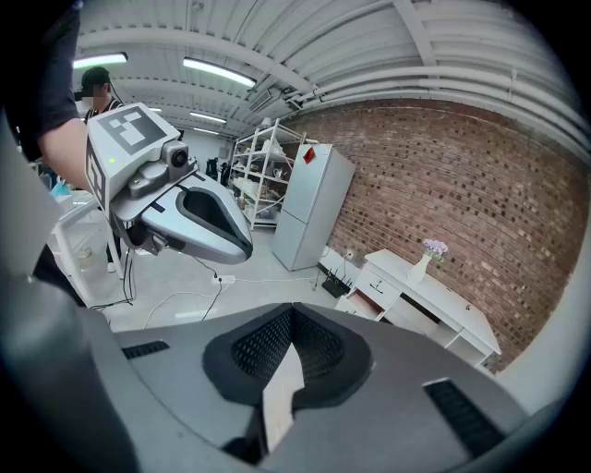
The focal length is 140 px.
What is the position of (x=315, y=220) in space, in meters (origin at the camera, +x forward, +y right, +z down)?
(1.602, 0.244, -0.181)

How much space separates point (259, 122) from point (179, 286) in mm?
5619

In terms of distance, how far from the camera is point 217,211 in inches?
5.66

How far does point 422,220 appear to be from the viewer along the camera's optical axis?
43.02 inches

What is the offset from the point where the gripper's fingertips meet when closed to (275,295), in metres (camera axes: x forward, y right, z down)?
(1.270, -0.186, 0.560)

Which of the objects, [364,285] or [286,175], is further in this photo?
[286,175]

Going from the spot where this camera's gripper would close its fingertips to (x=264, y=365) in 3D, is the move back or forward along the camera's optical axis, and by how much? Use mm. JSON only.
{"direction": "back", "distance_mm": 39}

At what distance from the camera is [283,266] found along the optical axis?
188.0 cm

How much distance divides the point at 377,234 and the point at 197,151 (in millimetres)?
7245

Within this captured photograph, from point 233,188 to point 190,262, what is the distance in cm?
335.0

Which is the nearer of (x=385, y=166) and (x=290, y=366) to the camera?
(x=290, y=366)

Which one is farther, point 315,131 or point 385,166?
point 315,131

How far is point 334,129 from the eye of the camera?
187.1cm

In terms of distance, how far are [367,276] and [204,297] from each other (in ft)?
4.516

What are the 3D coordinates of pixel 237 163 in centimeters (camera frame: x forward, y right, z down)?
(397.5, -178.8, -228.1)

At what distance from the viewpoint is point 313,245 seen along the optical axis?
1.819m

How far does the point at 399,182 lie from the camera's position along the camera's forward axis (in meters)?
1.252

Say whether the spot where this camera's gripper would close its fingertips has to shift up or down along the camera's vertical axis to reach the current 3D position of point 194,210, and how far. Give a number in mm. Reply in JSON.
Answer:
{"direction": "up", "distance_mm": 82}

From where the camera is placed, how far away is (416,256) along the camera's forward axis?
1.139 metres

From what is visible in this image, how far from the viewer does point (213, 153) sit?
5301 mm

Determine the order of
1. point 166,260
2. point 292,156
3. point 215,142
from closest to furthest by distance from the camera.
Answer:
point 166,260 < point 292,156 < point 215,142

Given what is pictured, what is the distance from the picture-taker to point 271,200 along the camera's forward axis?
8.542 ft

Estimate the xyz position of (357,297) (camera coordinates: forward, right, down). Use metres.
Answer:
(1.170, 0.587, 0.565)

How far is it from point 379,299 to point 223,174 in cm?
531.2

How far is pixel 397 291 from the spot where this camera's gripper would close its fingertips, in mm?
1076

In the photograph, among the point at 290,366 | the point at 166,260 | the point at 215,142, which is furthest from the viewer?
the point at 215,142

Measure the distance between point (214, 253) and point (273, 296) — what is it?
138.6 centimetres
